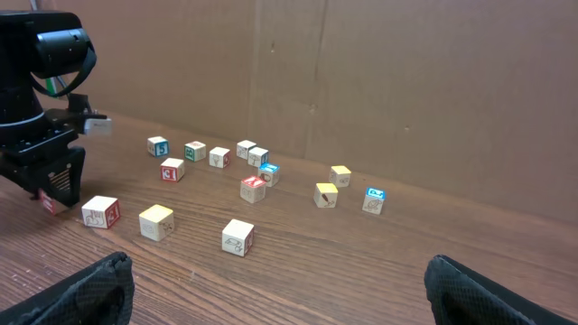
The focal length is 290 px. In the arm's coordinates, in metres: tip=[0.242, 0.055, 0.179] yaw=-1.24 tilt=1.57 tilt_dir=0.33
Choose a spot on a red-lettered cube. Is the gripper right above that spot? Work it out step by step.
Red-lettered cube: pixel (173, 165)
Spot straight below the gripper: below the picture
Gap right in the picture ≈ -0.175 m
Gap up in the picture ≈ 0.373 m
Picture right, in the arm's axes = (cos(yaw), sin(yaw)) = (cos(-1.24), sin(-1.24)) = (0.325, -0.946)
Picture up, in the arm's axes = (-sin(yaw), cos(yaw)) = (0.946, 0.325)
Move = gap right × picture right + gap up × picture up = -0.175 × (0.325, -0.946) + 0.373 × (0.946, 0.325) = (0.296, 0.287) m
New position = tip + move = (0.242, 0.055) + (0.296, 0.287) = (0.538, 0.342) m
Distance to move = √(0.296² + 0.287²) = 0.412 m
Lined up (within 0.02 m)? 0.412 ≥ 0.02, so no
